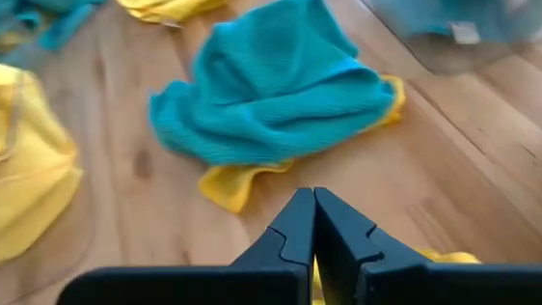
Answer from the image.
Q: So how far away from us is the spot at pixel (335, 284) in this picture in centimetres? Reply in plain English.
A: The depth is 7.7 centimeters.
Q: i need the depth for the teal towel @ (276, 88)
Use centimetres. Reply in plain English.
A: The camera is 25.1 centimeters from the teal towel @ (276, 88).
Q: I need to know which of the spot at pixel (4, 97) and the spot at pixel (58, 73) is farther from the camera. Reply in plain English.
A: My answer is the spot at pixel (58, 73).
